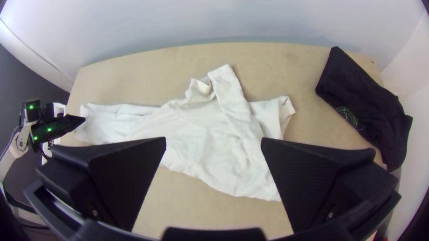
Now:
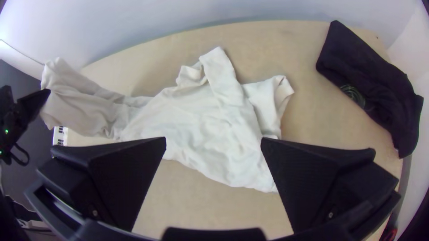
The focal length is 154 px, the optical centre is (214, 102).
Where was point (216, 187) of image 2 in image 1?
[219, 197]
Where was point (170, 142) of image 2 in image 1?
[176, 153]
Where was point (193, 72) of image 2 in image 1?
[204, 87]
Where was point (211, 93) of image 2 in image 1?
[219, 108]
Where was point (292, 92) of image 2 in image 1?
[294, 111]
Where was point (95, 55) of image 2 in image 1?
[96, 56]
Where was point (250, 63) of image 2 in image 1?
[256, 83]
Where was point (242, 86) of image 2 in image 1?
[249, 104]
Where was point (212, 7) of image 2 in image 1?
[222, 24]
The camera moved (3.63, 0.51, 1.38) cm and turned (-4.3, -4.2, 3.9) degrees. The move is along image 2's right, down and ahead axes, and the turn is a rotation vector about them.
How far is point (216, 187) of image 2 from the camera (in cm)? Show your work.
In image 1: (219, 197)
Lens distortion: too large to triangulate
Estimated depth ≈ 24.3 cm
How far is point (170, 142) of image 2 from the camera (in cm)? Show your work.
In image 1: (176, 153)
Lens distortion: small
Corrected for the turn = (176, 153) rotated by (4.3, 4.2, -3.9) degrees = (191, 142)
Parallax in x = 191 − 170 = 21 px
Pixels from centre = 191 − 214 = -23 px
Depth = (focal length × move right − pixels from centre × move ahead) / parallax = (154 × 3.63 − (-23) × 1.38) / 21 = (559.02 − (-31.74)) / 21 = 590.76 / 21 = 28.1 cm
